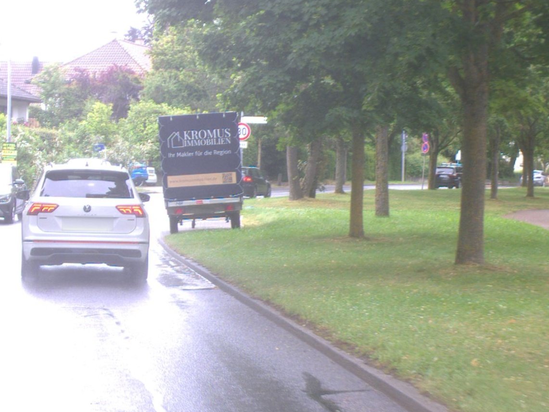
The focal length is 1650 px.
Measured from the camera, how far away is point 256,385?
12169mm

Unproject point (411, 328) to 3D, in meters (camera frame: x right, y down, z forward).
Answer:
(1.20, 1.07, 14.55)

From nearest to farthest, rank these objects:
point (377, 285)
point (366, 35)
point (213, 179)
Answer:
point (366, 35), point (377, 285), point (213, 179)

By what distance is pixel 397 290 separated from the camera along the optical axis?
1915 centimetres

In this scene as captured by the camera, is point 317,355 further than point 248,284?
No

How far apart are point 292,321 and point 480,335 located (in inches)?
123

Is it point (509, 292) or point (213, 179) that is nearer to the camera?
point (509, 292)

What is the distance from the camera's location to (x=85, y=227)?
73.1 feet

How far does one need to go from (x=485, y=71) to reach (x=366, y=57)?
2897mm

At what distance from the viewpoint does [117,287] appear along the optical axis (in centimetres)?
2221

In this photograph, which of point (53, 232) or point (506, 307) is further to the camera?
point (53, 232)

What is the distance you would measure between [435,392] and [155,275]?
12164 millimetres

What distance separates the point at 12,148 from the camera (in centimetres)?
6367

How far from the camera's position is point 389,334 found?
46.4 ft

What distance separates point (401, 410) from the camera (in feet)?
35.9

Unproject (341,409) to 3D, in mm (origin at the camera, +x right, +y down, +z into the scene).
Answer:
(451, 1349, 11028)

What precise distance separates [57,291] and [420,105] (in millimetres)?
11371

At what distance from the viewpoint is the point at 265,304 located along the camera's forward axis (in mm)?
19163

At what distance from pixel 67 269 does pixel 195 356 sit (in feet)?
26.9

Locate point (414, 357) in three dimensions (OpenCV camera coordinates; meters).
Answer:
(1.05, 1.13, 12.47)

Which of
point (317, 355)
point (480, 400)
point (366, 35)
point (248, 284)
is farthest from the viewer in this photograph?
point (248, 284)

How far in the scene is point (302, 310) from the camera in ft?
55.8

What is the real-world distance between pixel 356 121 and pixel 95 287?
27.7 feet
